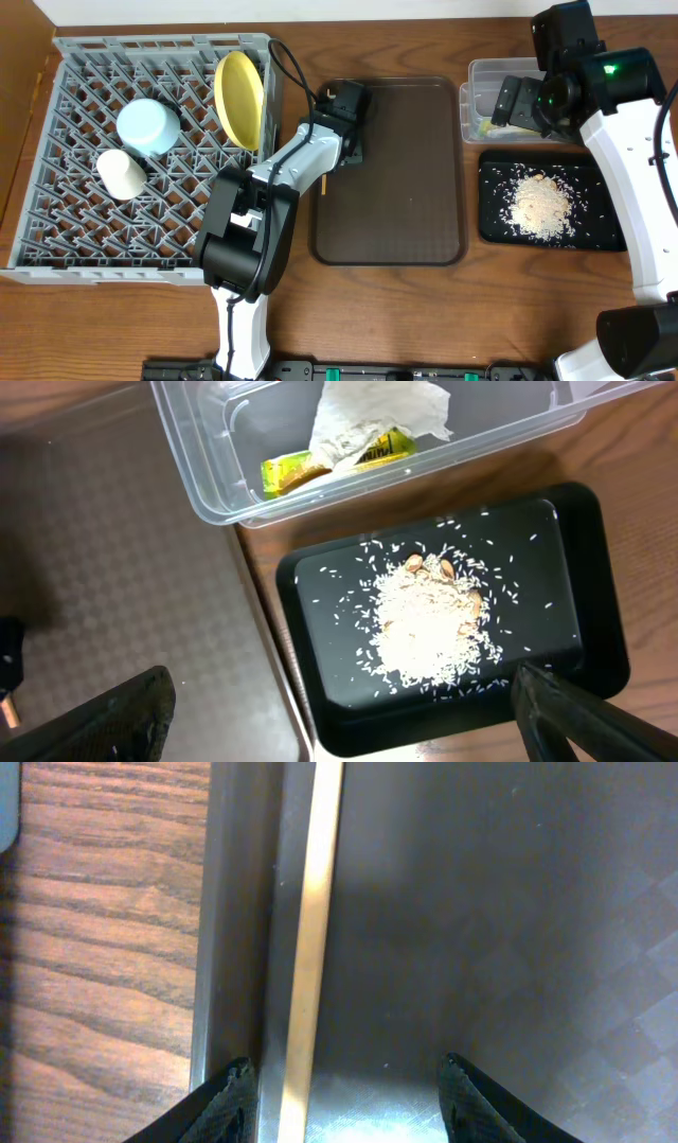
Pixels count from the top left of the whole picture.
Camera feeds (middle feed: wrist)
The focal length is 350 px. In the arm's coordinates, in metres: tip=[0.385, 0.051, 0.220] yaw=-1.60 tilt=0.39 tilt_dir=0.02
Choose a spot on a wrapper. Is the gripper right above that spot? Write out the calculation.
Wrapper: pixel (297, 472)
Spot straight below the gripper: (341, 597)
Error right in the picture ~ -0.039 m
Error up in the picture ~ 0.111 m
Picture right, in the arm's axes = (cos(yaw), sin(yaw)) = (cos(-1.60), sin(-1.60)) = (-0.029, -1.000)
Picture up, in the arm's axes = (-sin(yaw), cos(yaw)) = (1.000, -0.029)
Move = error right * picture right + error up * picture up = -0.039 * (-0.029, -1.000) + 0.111 * (1.000, -0.029) = (0.112, 0.036) m
Goal = tip + move = (0.385, 0.051) + (0.112, 0.036) = (0.497, 0.087) m
Length of the move = sqrt(0.112**2 + 0.036**2) = 0.118 m
Lined up (within 0.02 m)? 0.118 >= 0.02, so no
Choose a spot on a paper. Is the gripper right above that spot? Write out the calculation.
Paper: pixel (369, 419)
Spot straight below the gripper: (341, 597)
Error right in the picture ~ 0.023 m
Error up in the picture ~ 0.153 m
Picture right, in the arm's axes = (cos(yaw), sin(yaw)) = (cos(-1.60), sin(-1.60)) = (-0.029, -1.000)
Picture up, in the arm's axes = (-sin(yaw), cos(yaw)) = (1.000, -0.029)
Move = error right * picture right + error up * picture up = 0.023 * (-0.029, -1.000) + 0.153 * (1.000, -0.029) = (0.152, -0.027) m
Goal = tip + move = (0.385, 0.051) + (0.152, -0.027) = (0.537, 0.024) m
Length of the move = sqrt(0.152**2 + (-0.027)**2) = 0.154 m
Lined up (within 0.02 m)? 0.154 >= 0.02, so no
